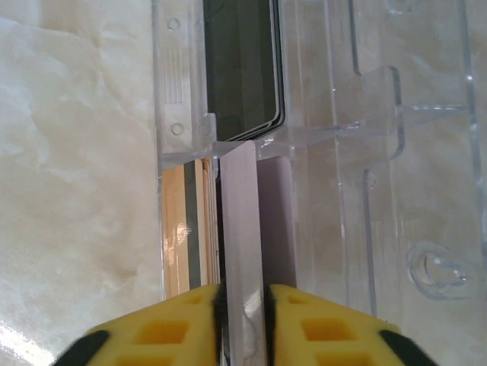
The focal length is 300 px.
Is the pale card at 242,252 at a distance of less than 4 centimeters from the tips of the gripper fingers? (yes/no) yes
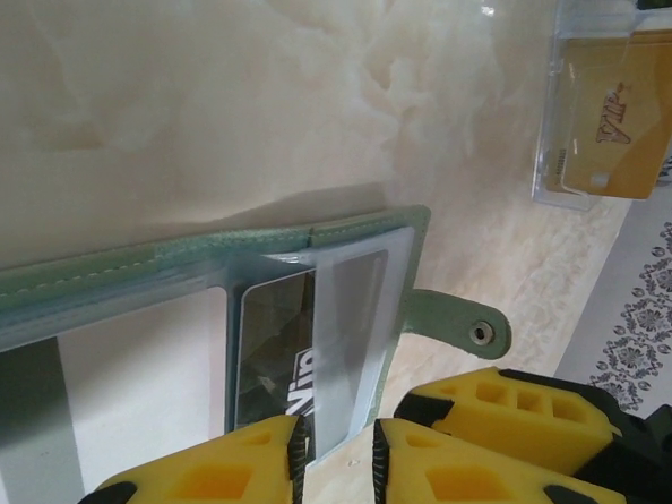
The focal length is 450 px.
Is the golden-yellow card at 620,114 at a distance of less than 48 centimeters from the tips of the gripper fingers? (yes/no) yes
